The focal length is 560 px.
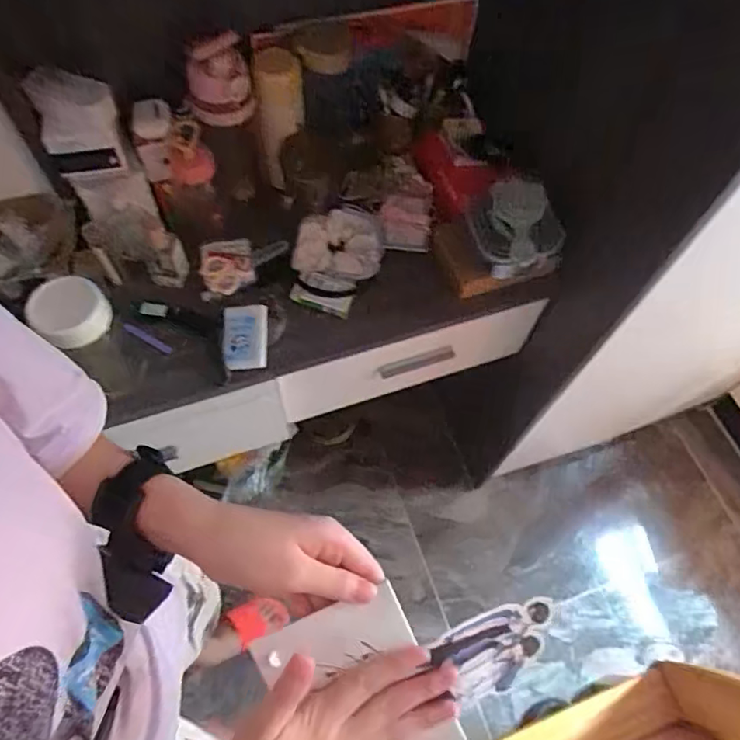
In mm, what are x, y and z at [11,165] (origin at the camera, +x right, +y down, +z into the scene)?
(-426, -242, 667)

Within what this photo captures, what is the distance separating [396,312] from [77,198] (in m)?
0.420

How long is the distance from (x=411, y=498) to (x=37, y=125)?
1075 millimetres

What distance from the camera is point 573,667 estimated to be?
1250 mm

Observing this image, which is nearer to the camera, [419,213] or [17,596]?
[17,596]

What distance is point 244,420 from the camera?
2.512ft

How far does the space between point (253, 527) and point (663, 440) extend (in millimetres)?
1501

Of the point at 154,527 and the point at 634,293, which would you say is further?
the point at 634,293

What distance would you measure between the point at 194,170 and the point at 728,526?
5.023 ft

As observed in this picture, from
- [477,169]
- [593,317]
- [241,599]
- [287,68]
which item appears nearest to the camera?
[287,68]

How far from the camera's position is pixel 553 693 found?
122.3 centimetres

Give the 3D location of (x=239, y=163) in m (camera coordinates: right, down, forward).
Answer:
(-0.168, -0.266, 0.720)

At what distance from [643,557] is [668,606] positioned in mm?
120

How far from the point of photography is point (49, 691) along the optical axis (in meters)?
0.284

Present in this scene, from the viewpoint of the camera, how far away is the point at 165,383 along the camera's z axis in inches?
26.74

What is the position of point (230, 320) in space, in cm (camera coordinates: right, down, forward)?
(-17.7, -6.3, 70.6)

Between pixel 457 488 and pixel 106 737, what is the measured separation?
3.542 ft

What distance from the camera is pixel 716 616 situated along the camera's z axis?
1336 millimetres

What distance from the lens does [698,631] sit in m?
1.311

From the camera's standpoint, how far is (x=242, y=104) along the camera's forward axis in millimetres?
651

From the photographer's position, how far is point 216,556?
0.348m

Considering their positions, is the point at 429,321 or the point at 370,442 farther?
the point at 370,442

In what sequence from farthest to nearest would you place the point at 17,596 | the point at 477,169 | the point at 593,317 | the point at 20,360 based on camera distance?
the point at 593,317, the point at 477,169, the point at 20,360, the point at 17,596
